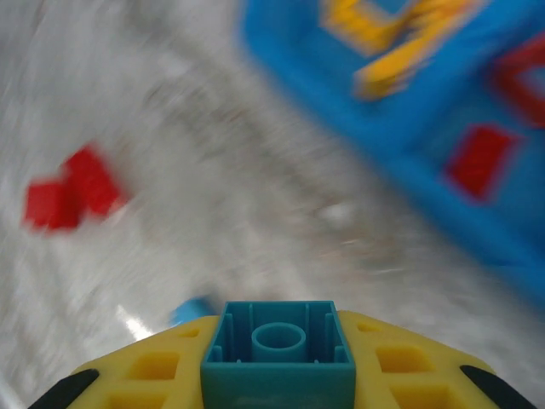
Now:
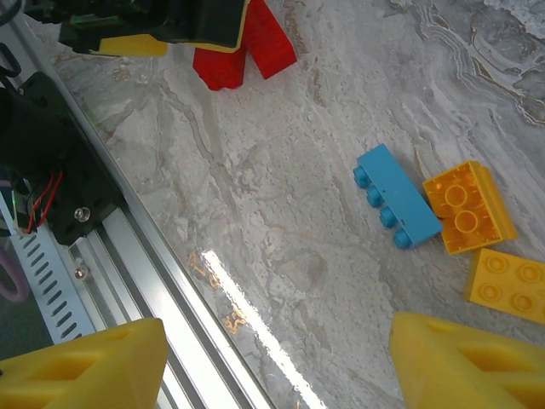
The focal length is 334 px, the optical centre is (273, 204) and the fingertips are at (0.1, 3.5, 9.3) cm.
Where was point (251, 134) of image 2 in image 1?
[91, 276]
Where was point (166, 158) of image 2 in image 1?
[12, 304]
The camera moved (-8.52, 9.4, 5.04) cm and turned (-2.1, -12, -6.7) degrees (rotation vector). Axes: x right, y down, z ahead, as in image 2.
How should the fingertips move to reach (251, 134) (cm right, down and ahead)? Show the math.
Same point in image 1: (91, 276)
Lens distortion: small
With the camera's turn undone = (91, 276) rotated by (2.1, 12, 6.7) degrees = (169, 242)
Disparity in y = 242 − 134 = 108 px
Pixels from centre = 242 − 204 = 38 px
Depth = (focal length × move down − pixels from centre × move ahead) / disparity = (334 × 9.4 − 38 × 5.04) / 108 = (3139.6 − 191.52) / 108 = 2948.08 / 108 = 27.3 cm
Right of the camera = (x − centre x) × depth / focal length = (251 − 273) × 27.3 / 334 = -1.8 cm
Down from the camera = (y − centre y) × depth / focal length = (134 − 204) × 27.3 / 334 = -5.7 cm
Offset = (right, down, depth) − fingertips = (-1.8, -5.7, 27.3) − (0.1, 3.5, 9.3) = (-1.9, -9.2, 18.0) cm
Between the fingers? no
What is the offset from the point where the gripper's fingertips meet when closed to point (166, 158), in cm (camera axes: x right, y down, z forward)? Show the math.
Same point in image 1: (12, 304)
Lens distortion: small
With the camera's turn undone = (12, 304) rotated by (2.1, 12, 6.7) degrees = (104, 256)
Disparity in y = 256 − 158 = 98 px
Pixels from centre = 256 − 204 = 52 px
Depth = (focal length × move down − pixels from centre × move ahead) / disparity = (334 × 9.4 − 52 × 5.04) / 98 = (3139.6 − 262.08) / 98 = 2877.52 / 98 = 29.4 cm
Right of the camera = (x − centre x) × depth / focal length = (166 − 273) × 29.4 / 334 = -9.4 cm
Down from the camera = (y − centre y) × depth / focal length = (158 − 204) × 29.4 / 334 = -4.0 cm
Offset = (right, down, depth) − fingertips = (-9.4, -4.0, 29.4) − (0.1, 3.5, 9.3) = (-9.5, -7.5, 20.1) cm
Between the fingers? no
